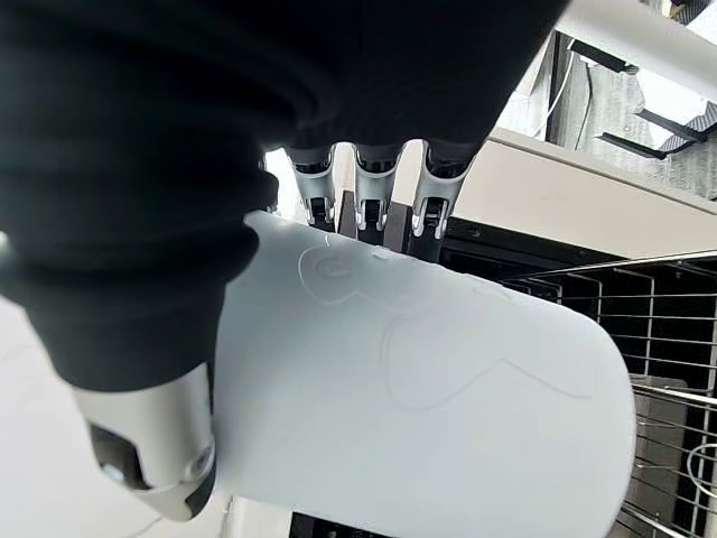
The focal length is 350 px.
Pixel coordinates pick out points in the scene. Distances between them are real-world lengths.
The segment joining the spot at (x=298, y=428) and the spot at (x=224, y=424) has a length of 2.0 cm.
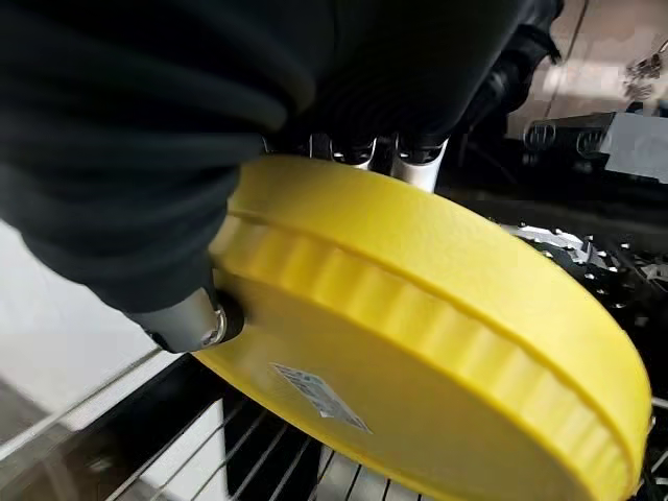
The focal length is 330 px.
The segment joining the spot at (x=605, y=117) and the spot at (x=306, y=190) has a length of 18.4 cm.
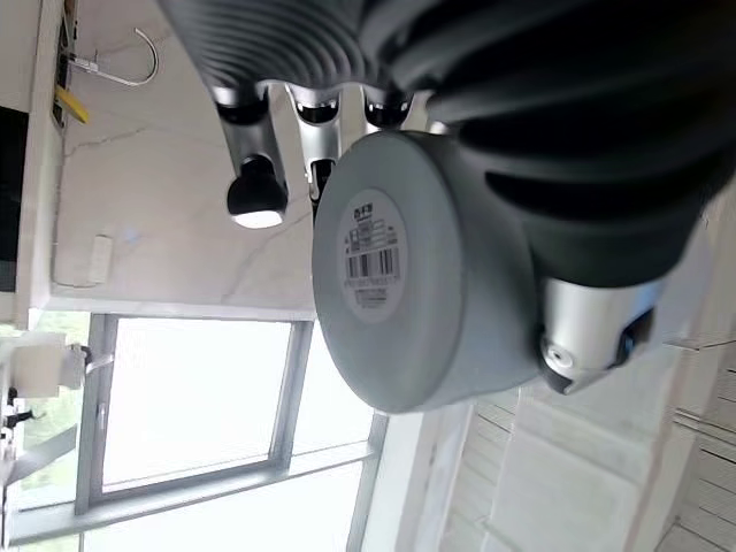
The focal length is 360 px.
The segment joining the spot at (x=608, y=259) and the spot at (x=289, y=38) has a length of 7.3 cm.
